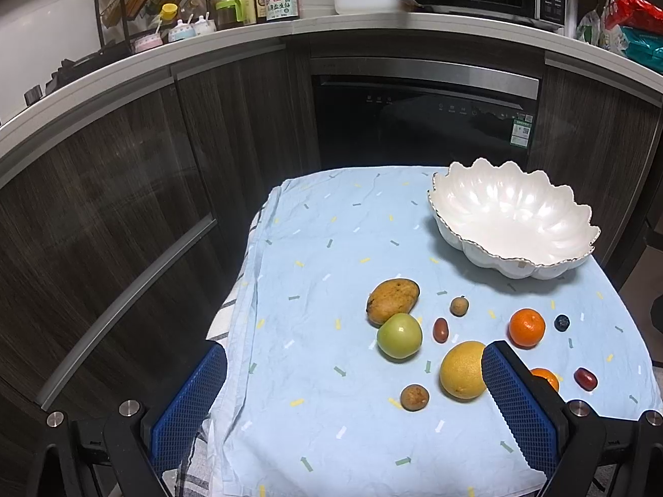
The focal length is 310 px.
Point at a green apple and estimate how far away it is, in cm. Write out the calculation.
Position in the image: (399, 335)
Endpoints: (382, 353), (417, 322)
Span in the image = √((417 - 382)² + (353 - 322)²) = 47 px
Real span ≈ 4.8 cm
Depth = focal length · real span / span in the image = 310 · 4.8 / 47 = 31.7 cm
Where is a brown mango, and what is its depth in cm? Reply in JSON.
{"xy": [392, 299], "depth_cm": 34.6}
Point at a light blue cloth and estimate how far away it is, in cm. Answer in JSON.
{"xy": [337, 416], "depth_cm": 27.6}
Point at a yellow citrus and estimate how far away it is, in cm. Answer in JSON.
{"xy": [461, 370], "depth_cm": 26.1}
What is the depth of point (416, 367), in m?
0.314
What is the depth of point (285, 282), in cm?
41.3
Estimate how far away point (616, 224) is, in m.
0.601
